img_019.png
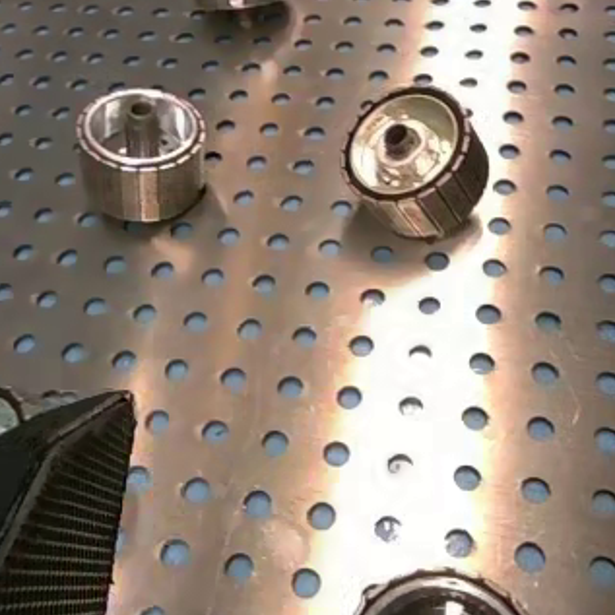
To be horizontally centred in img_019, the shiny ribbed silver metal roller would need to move left.
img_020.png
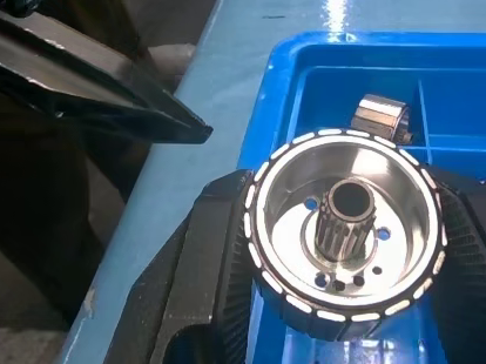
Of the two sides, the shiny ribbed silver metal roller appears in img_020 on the right.
